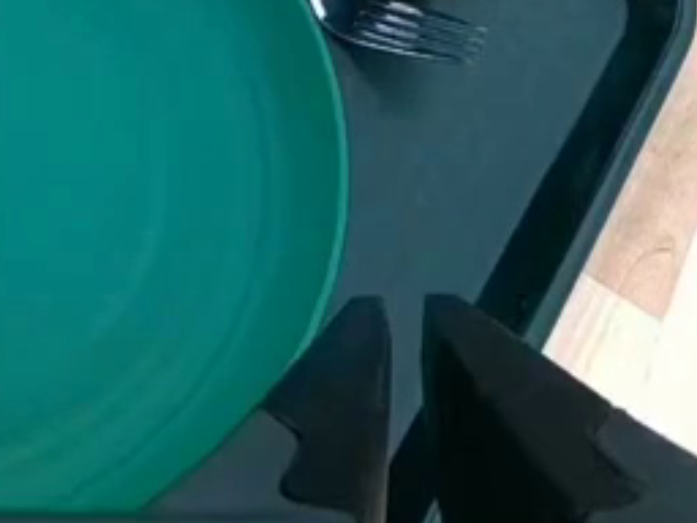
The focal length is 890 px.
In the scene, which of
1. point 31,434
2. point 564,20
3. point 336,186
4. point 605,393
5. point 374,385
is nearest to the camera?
point 374,385

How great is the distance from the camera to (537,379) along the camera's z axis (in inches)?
3.22

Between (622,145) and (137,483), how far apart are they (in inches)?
8.14

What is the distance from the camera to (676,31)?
348mm

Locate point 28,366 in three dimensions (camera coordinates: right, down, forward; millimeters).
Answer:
(-90, 29, 247)

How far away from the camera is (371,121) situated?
1.026 feet

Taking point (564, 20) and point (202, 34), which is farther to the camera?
point (564, 20)

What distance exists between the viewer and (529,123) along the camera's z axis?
33.6 centimetres

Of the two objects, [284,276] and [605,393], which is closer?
[284,276]

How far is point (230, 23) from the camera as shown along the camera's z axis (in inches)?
11.05

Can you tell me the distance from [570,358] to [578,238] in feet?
0.14

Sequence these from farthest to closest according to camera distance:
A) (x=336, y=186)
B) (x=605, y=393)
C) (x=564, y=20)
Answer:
1. (x=564, y=20)
2. (x=605, y=393)
3. (x=336, y=186)

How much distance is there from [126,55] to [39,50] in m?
0.03

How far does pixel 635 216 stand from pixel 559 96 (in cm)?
5.5

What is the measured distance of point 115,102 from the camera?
27.5 cm

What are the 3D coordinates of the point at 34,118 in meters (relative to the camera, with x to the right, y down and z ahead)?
(-0.097, -0.044, 0.266)

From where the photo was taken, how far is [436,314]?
0.10 metres

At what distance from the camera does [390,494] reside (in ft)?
0.92

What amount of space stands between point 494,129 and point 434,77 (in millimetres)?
30

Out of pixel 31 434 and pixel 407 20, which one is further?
pixel 407 20

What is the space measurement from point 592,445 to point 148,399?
0.20 metres

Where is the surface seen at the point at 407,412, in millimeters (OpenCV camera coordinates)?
(19, 48, 290)

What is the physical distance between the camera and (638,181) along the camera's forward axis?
0.35m
